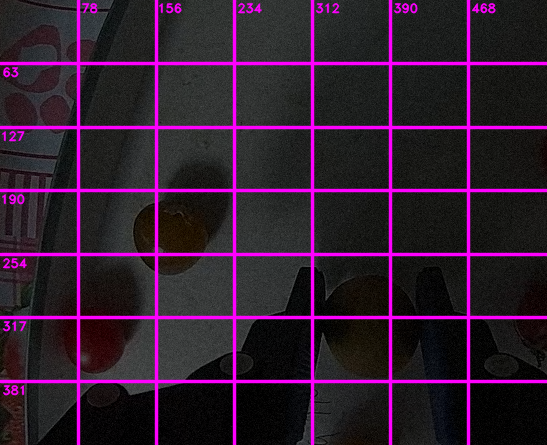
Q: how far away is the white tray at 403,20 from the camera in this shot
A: 5.7 in
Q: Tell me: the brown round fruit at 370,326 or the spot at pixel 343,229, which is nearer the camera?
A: the brown round fruit at 370,326
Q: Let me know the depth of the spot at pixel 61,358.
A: 5.3 in
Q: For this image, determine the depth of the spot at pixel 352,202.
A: 5.6 in
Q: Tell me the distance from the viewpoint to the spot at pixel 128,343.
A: 5.8 in
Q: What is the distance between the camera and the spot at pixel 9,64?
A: 5.8 in
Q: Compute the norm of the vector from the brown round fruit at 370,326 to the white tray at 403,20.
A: 4.2 in
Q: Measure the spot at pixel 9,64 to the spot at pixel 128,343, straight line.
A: 4.5 in
